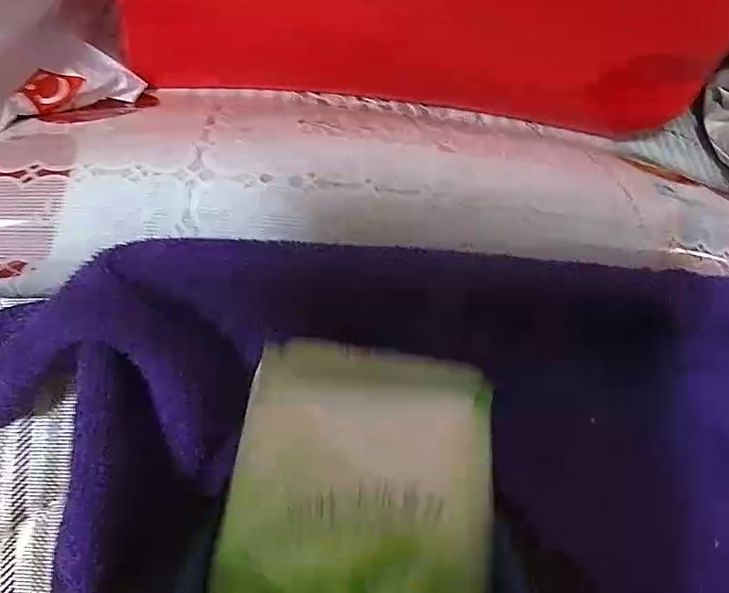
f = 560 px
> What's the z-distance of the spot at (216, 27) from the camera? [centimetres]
Roughly 16.3 centimetres from the viewpoint.
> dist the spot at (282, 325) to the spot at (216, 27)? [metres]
Roughly 0.108 metres in a straight line.
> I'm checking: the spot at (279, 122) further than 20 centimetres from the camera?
no
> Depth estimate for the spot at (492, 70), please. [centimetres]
The spot at (492, 70) sits about 18.3 centimetres away.
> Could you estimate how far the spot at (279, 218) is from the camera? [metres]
Close to 0.122 metres.
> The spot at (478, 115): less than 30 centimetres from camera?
yes
